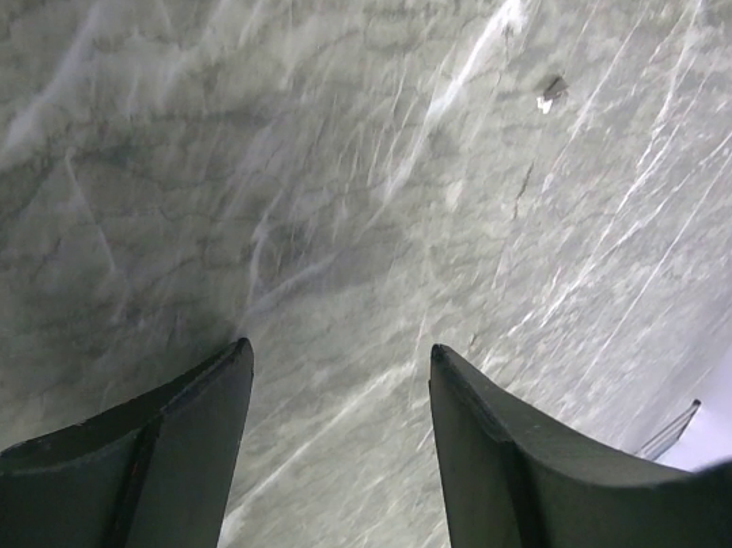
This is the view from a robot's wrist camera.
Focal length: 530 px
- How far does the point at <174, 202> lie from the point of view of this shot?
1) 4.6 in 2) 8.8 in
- 1
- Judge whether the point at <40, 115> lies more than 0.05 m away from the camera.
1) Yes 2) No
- 1
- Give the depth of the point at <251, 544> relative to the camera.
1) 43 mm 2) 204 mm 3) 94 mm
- 2
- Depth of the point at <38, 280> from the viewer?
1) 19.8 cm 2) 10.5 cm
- 2
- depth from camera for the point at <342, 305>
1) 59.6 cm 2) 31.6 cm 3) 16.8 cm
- 3
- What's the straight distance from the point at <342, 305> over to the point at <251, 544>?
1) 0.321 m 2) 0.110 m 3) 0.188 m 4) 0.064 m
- 2
